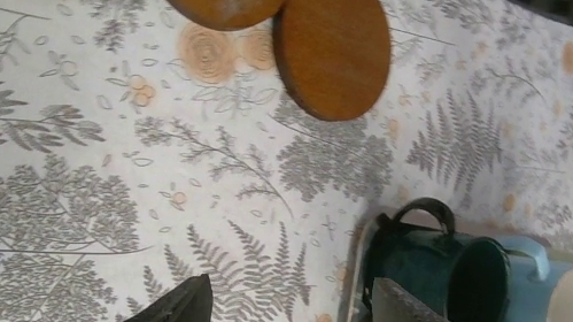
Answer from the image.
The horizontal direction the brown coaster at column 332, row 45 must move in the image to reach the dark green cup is right.
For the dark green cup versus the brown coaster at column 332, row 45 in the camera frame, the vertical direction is down.
